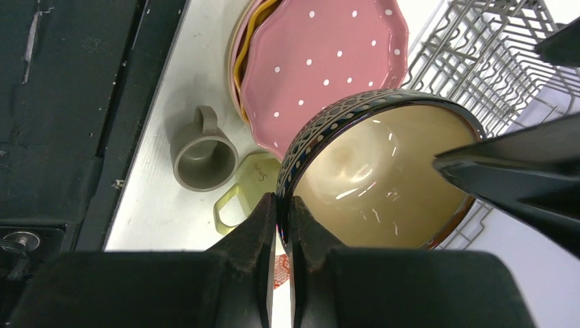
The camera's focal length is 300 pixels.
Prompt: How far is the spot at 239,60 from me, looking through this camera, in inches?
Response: 10.3

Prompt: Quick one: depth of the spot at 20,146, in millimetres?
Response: 264

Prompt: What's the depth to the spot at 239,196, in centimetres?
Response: 35.6

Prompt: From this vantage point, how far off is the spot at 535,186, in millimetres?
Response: 91

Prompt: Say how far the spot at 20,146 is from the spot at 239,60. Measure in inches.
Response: 8.3

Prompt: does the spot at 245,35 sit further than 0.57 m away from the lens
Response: nope

